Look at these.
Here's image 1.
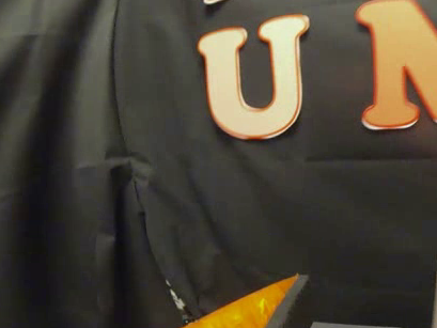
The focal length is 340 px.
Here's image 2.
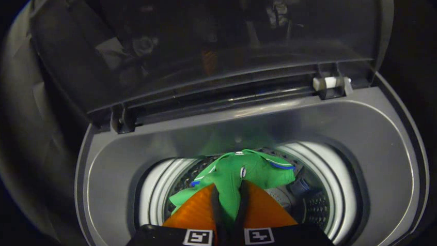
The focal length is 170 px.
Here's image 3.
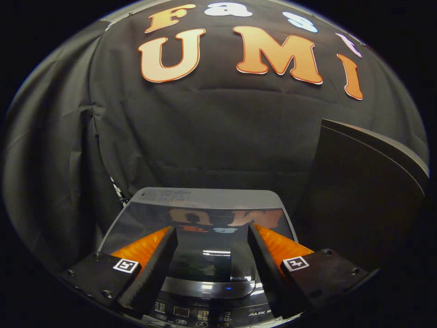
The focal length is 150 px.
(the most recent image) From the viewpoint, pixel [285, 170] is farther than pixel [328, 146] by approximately sixteen inches.
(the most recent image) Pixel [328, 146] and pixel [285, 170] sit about sixteen inches from each other.
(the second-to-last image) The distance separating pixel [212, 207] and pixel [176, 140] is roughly three inches.
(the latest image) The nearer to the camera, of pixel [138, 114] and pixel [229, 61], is pixel [229, 61].
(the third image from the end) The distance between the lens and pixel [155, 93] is thirty-nine inches.
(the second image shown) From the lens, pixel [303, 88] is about five inches away.
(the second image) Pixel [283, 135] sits six inches from the camera.
